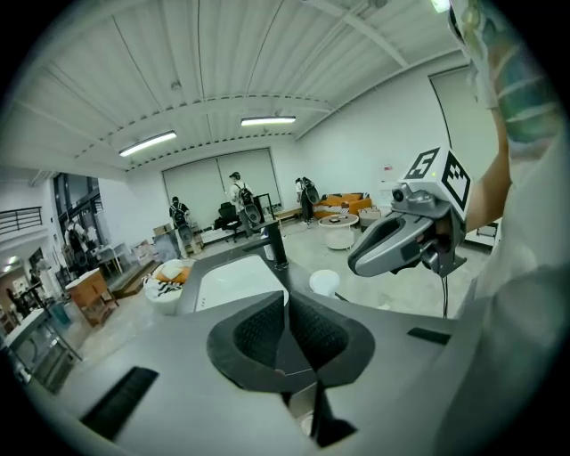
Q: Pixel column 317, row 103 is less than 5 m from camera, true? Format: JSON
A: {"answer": true}
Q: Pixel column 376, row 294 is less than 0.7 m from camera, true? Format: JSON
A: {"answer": false}
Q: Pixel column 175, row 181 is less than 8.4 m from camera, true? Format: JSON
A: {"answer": true}
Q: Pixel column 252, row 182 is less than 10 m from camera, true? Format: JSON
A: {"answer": true}
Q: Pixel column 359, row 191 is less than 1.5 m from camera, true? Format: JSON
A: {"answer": false}
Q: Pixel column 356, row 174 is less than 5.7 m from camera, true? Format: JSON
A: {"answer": true}
